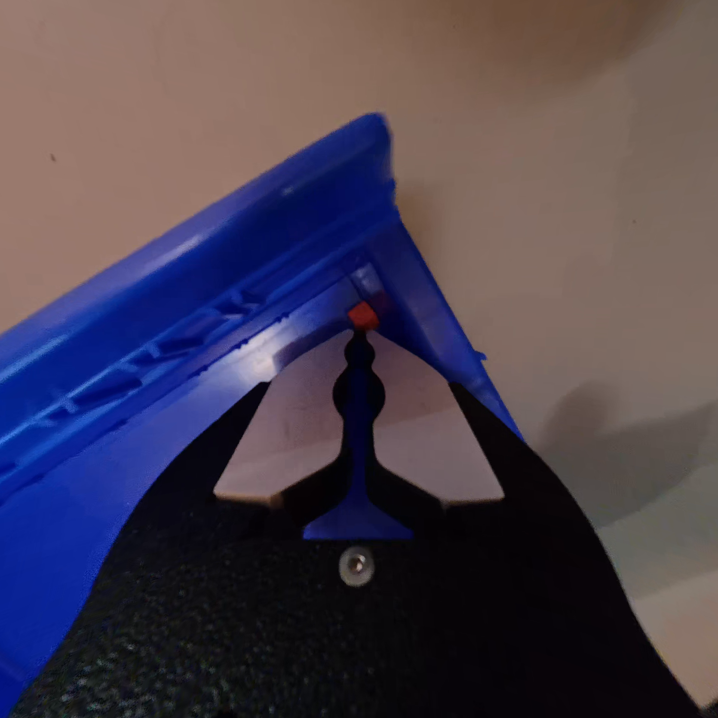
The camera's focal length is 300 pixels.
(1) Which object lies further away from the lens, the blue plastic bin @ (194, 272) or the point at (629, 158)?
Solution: the point at (629, 158)
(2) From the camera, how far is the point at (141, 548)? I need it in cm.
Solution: 5.4 centimeters
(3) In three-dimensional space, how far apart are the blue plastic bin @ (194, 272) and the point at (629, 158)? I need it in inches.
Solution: 8.5 inches
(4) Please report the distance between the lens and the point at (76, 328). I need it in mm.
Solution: 45 millimeters
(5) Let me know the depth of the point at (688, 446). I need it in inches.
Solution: 7.6 inches
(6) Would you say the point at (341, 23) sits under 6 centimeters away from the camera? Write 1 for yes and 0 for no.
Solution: 0
